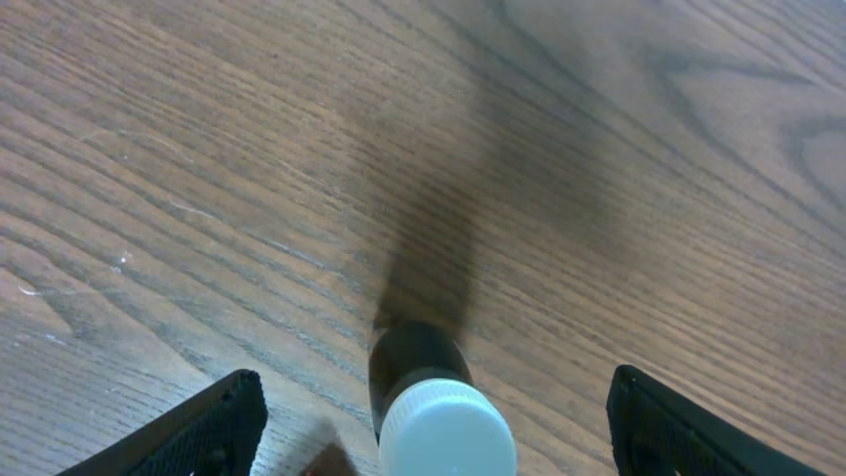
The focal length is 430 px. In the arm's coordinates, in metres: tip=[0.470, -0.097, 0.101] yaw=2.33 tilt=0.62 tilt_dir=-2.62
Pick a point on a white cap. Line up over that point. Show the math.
White cap: pixel (447, 430)
Where the gripper would land: (422, 390)
Offset right in the image ≈ 0.005 m
Offset up in the image ≈ -0.008 m
Image right, in the arm's axes = (cos(yaw), sin(yaw)) = (cos(2.33), sin(2.33)) = (-0.688, 0.725)
Image up, in the arm's axes = (-sin(yaw), cos(yaw)) = (-0.725, -0.688)
Move = offset right × image right + offset up × image up = 0.005 × (-0.688, 0.725) + (-0.008) × (-0.725, -0.688) = (0.002, 0.009) m
Goal = tip + move = (0.470, -0.097) + (0.002, 0.009) = (0.472, -0.088) m
Distance to move = √(0.002² + 0.009²) = 0.009 m
Lined up already (within 0.02 m)? 0.009 < 0.02, so yes
